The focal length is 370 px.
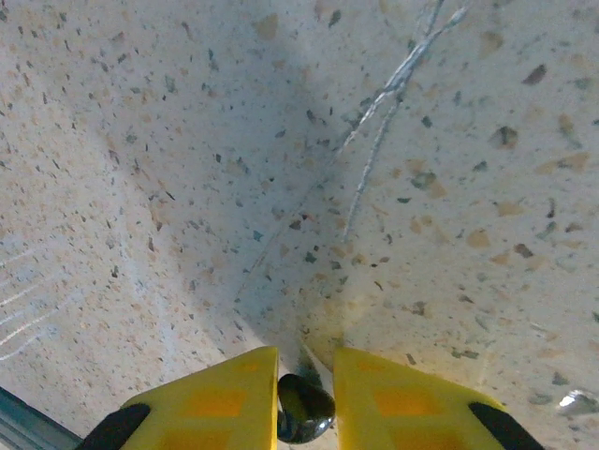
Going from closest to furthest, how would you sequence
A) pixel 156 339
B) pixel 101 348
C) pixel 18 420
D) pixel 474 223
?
pixel 474 223 < pixel 156 339 < pixel 101 348 < pixel 18 420

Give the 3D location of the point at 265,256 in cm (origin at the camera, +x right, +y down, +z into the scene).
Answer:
(-0.9, 0.7, 9.0)

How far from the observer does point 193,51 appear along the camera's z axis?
76 mm

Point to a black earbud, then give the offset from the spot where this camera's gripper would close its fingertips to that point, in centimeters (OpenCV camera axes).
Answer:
(305,410), offset (0.0, 0.9, -0.6)

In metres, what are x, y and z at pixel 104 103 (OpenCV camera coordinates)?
(-0.051, -0.033, 0.095)

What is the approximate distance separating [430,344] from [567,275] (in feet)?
0.10

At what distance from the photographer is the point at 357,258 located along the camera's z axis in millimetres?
78

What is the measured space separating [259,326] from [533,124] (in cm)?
7.8

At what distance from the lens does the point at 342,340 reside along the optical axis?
89mm

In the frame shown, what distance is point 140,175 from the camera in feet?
0.33

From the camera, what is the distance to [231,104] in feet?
0.25

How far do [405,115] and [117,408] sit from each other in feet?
0.61

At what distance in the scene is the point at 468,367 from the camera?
0.08 meters

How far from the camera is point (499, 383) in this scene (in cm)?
7.4

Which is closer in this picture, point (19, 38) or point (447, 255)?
point (447, 255)

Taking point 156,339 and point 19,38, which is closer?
point 19,38

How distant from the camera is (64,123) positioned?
0.346 ft
